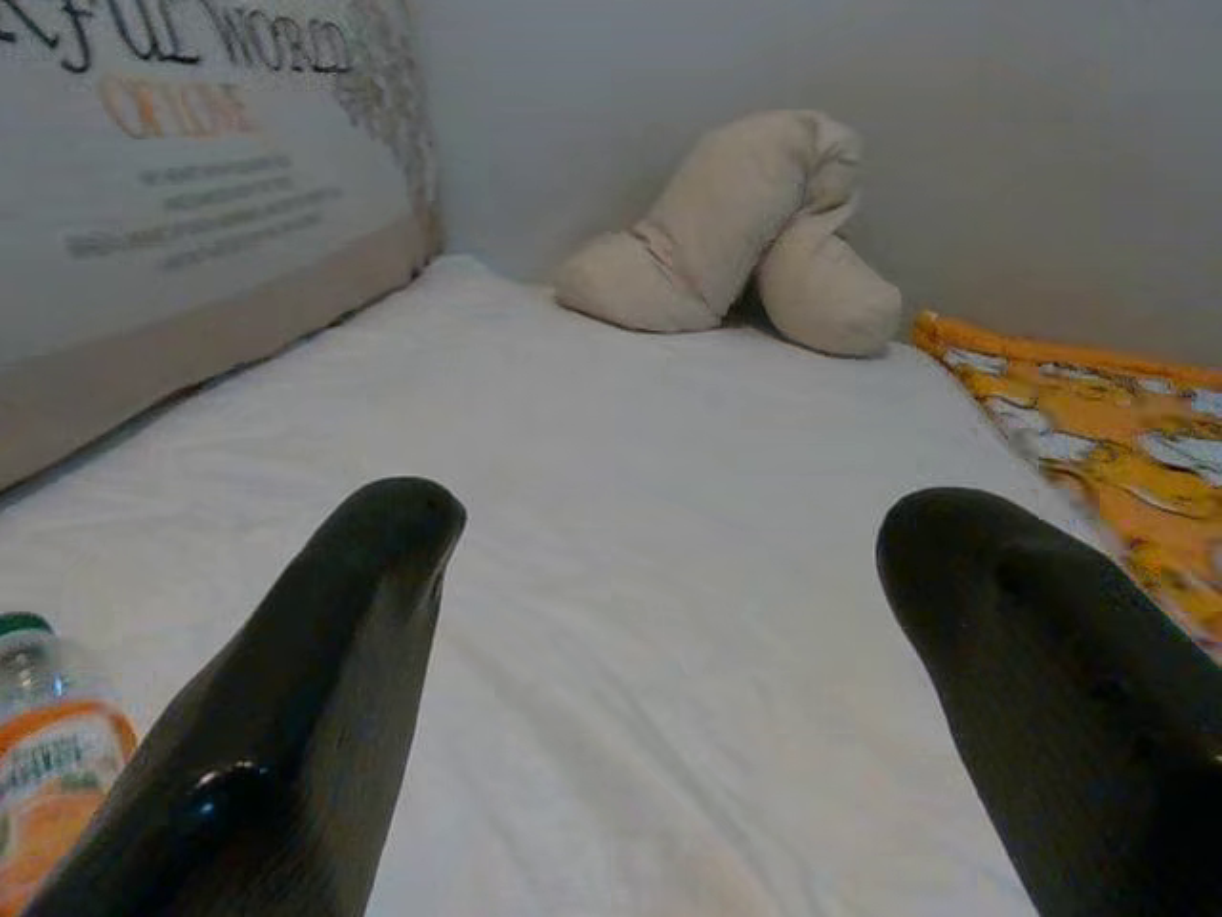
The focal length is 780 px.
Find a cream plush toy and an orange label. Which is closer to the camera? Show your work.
Cream plush toy: pixel (760, 195), depth: about 98.3 cm
Orange label: pixel (65, 753), depth: about 28.1 cm
Depths: 28.1 < 98.3
Closer: orange label
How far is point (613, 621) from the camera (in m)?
0.464
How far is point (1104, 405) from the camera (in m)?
0.911
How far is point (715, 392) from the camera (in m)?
0.831
